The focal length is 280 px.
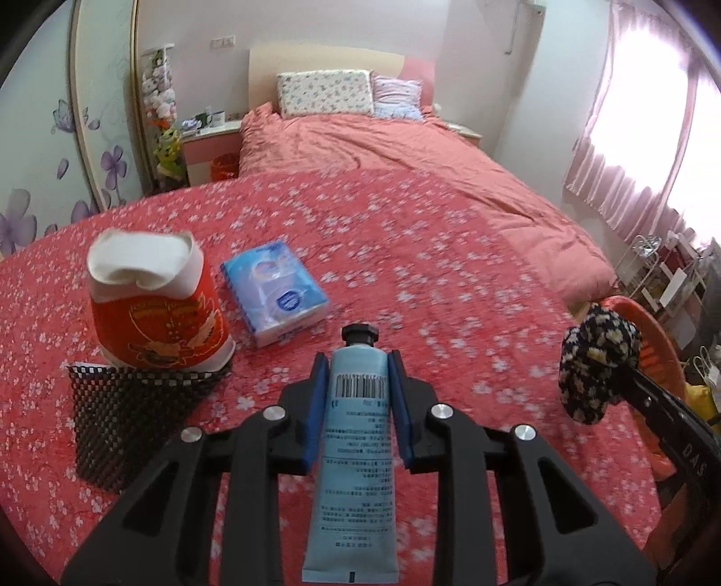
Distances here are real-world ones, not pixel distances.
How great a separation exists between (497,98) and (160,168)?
10.094 ft

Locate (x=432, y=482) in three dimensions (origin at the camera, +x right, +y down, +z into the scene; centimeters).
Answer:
(3.9, 10.0, 12.1)

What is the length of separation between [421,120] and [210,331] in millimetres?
2148

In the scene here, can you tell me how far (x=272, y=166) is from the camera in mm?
949

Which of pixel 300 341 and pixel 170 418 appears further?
pixel 300 341

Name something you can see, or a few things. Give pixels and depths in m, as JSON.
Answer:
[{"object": "blue tissue pack", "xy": [275, 289], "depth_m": 0.172}, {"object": "crushed red paper cup", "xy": [153, 307], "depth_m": 0.090}, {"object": "red flowered cover", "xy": [406, 253], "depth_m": 0.247}, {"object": "light blue tube", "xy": [356, 433], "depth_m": 0.089}]

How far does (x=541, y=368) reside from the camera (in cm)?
17.8

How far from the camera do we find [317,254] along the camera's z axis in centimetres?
23.0

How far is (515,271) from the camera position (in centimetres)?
25.4

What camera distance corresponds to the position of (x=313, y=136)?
1211 millimetres

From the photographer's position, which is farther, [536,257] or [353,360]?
[536,257]

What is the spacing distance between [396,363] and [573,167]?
106.42 inches

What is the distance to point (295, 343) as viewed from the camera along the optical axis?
0.171m

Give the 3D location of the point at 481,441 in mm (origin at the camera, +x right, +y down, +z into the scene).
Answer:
(33, 39, 62)

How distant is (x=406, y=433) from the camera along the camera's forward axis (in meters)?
0.072

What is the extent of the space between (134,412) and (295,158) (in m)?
1.079

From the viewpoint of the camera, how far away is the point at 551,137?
1841mm

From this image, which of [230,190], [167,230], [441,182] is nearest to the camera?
[167,230]
